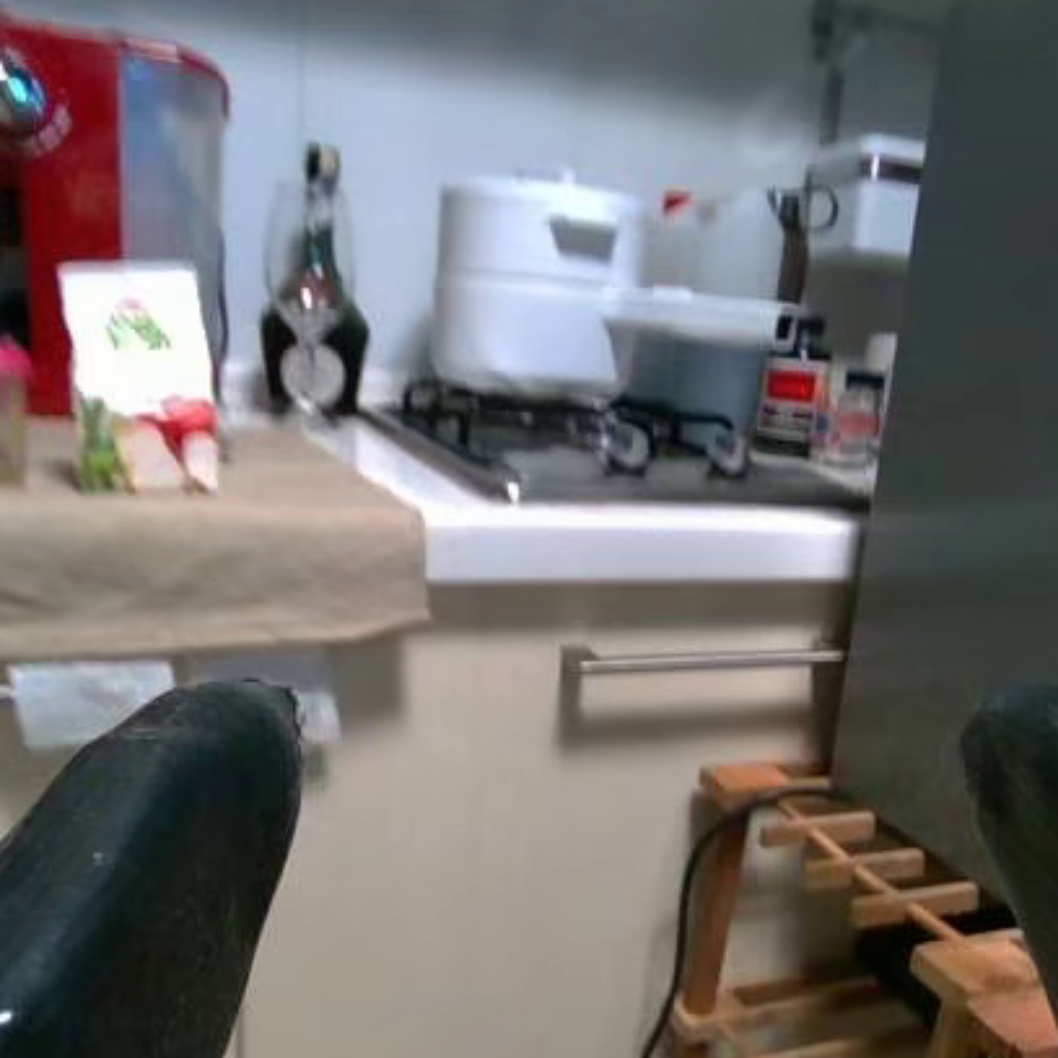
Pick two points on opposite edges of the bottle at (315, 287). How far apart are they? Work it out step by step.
Real size ≈ 23.3 cm
Opposite edges: (315, 143), (315, 411)
Apparent size = 411 - 143 = 268 px
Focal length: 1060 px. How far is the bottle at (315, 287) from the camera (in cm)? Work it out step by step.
Depth = focal length × real size / apparent size = 1060 × 23.3 / 268 = 92.2 cm
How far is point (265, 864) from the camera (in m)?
0.09
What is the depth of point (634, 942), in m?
0.73
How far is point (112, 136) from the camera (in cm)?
75.1
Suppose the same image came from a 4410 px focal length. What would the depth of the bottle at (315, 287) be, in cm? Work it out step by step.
Depth = focal length × real size / apparent size = 4410 × 23.3 / 268 = 383.4 cm
